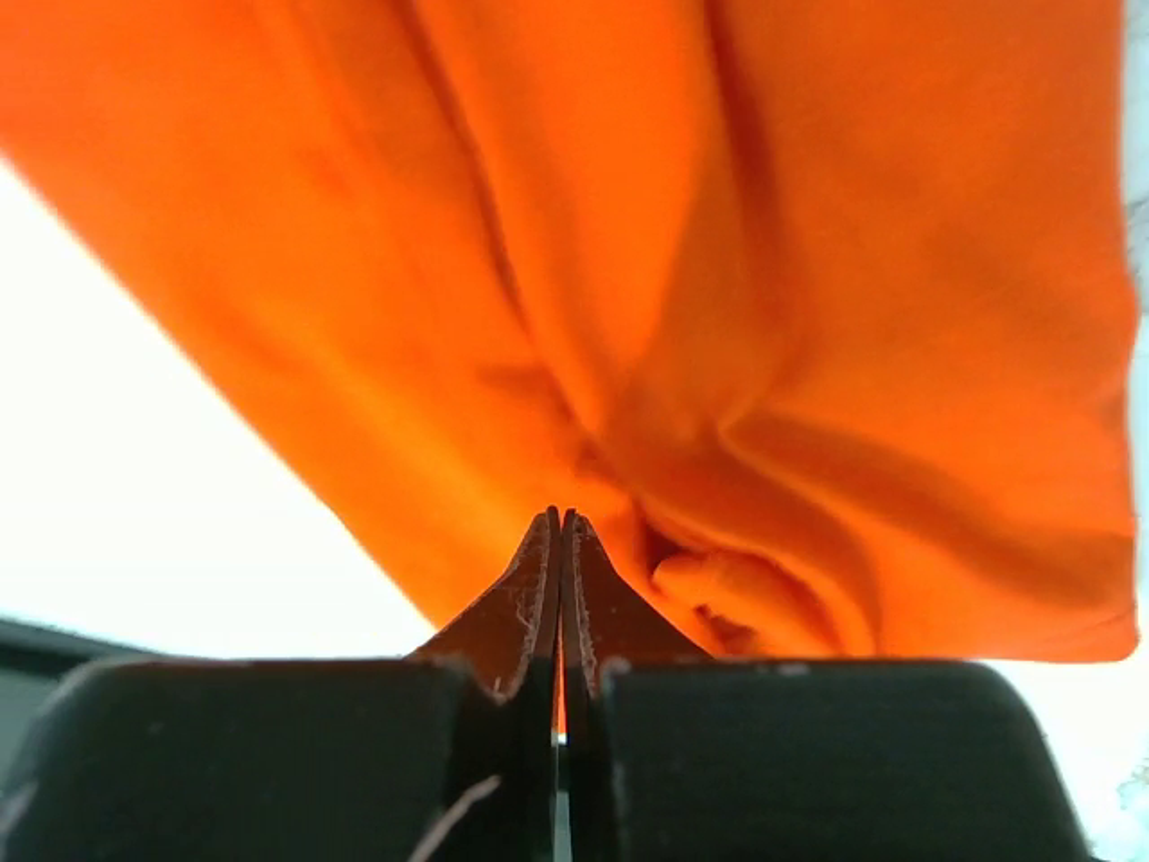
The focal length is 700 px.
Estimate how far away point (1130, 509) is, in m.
0.160
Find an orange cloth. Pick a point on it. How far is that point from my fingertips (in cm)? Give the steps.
Where the fingertips would meet: pixel (562, 530), depth ≈ 14.9 cm
Orange cloth: pixel (751, 282), depth ≈ 13.9 cm
Forward = object depth - fingertip depth = 13.9 - 14.9 = -1.0 cm
Right of the fingertips ≈ 3.8 cm
Down from the fingertips ≈ -5.1 cm
Distance = sqrt(forward^2 + right^2 + down^2) = sqrt((-1.0)^2 + 3.8^2 + (-5.1)^2) = 6.4 cm
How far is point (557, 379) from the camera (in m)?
0.157
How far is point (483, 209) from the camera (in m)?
0.142
